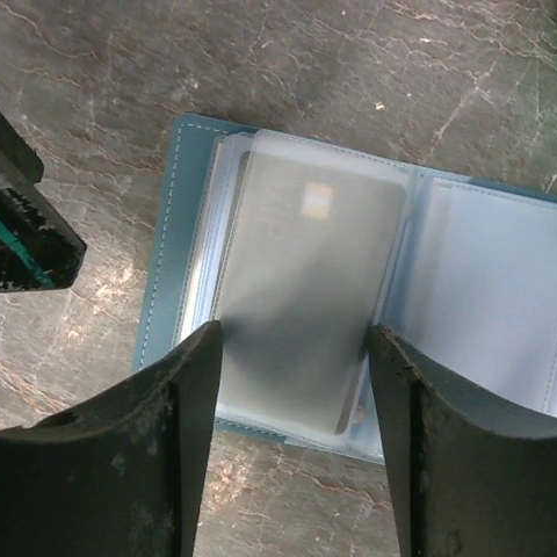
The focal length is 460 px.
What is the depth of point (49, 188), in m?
0.157
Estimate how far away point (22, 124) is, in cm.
15.6
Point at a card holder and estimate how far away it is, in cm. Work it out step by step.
Position in the image: (298, 240)
Opposite edges: (343, 451), (406, 164)
Size in pixels = √((406 − 343)² + (451 − 164)²) = 294 px
Real size ≈ 10.2 cm
Depth = focal length × real size ÷ size in pixels = 460 × 10.2 ÷ 294 = 16.0 cm
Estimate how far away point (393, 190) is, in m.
0.146
